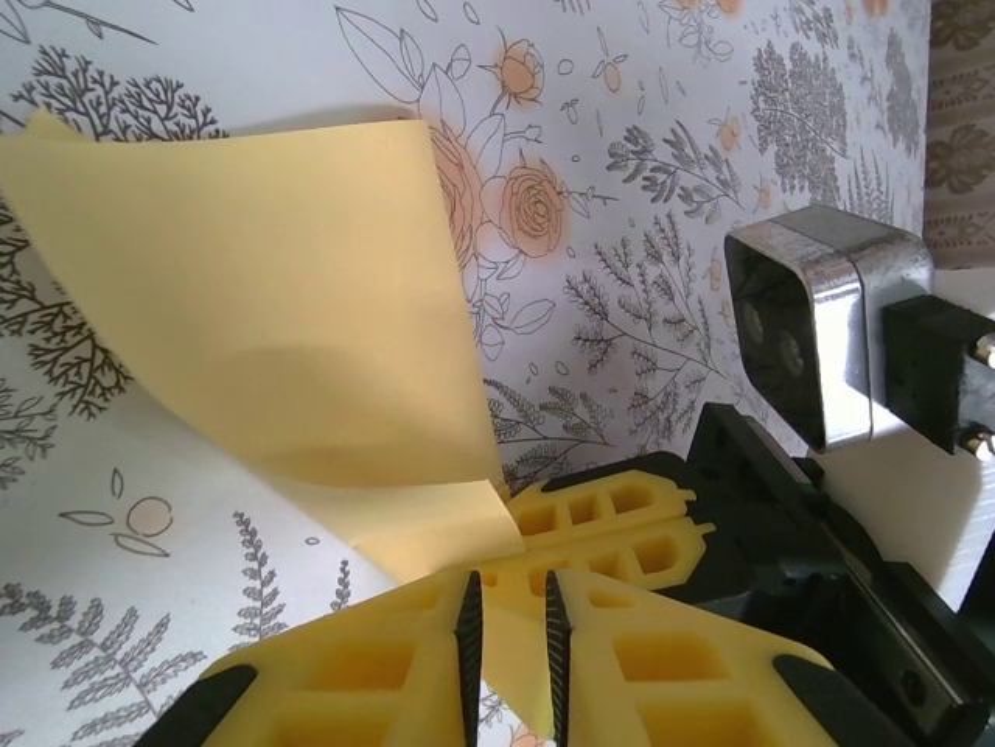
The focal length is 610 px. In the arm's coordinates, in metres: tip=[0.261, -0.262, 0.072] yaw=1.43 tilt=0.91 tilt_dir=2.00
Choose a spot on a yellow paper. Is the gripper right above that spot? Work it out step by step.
Yellow paper: pixel (268, 279)
Going straight down, the gripper lands at: (325, 532)
Offset right in the image: about -0.014 m
Offset up in the image: about 0.054 m
Image right, in the arm's axes = (cos(yaw), sin(yaw)) = (cos(1.43), sin(1.43)) = (0.140, 0.990)
Image up, in the arm's axes = (-sin(yaw), cos(yaw)) = (-0.990, 0.140)
Move = offset right * image right + offset up * image up = -0.014 * (0.140, 0.990) + 0.054 * (-0.990, 0.140) = (-0.055, -0.006) m
Target = tip + move = (0.261, -0.262) + (-0.055, -0.006) = (0.206, -0.268) m
Distance to move = sqrt((-0.055)^2 + (-0.006)^2) = 0.055 m
Lined up (within 0.02 m)? 0.055 >= 0.02, so no
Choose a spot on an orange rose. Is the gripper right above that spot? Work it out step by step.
Orange rose: pixel (454, 164)
Going straight down, the gripper lands at: (325, 532)
Offset right in the image: about 0.038 m
Offset up in the image: about 0.088 m
Image right, in the arm's axes = (cos(yaw), sin(yaw)) = (cos(1.43), sin(1.43)) = (0.140, 0.990)
Image up, in the arm's axes = (-sin(yaw), cos(yaw)) = (-0.990, 0.140)
Move = offset right * image right + offset up * image up = 0.038 * (0.140, 0.990) + 0.088 * (-0.990, 0.140) = (-0.082, 0.050) m
Target = tip + move = (0.261, -0.262) + (-0.082, 0.050) = (0.179, -0.212) m
Distance to move = sqrt((-0.082)^2 + 0.050^2) = 0.096 m
Lined up (within 0.02 m)? 0.096 >= 0.02, so no
